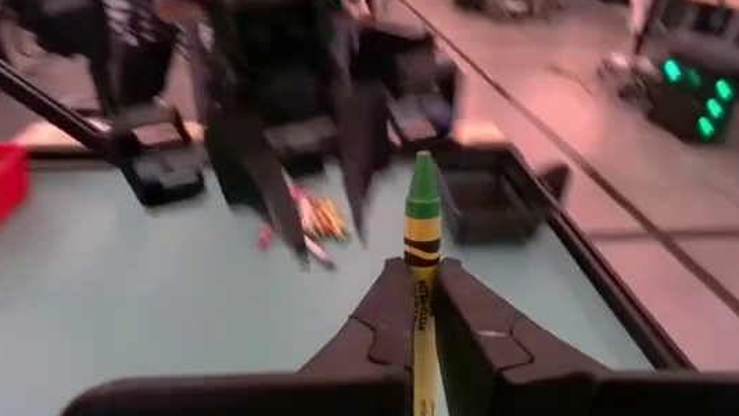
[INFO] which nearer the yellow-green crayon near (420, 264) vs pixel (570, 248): the yellow-green crayon near (420, 264)
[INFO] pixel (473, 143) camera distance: 595 mm
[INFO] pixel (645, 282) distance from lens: 1752 mm
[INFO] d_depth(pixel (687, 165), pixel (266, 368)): 2307 mm
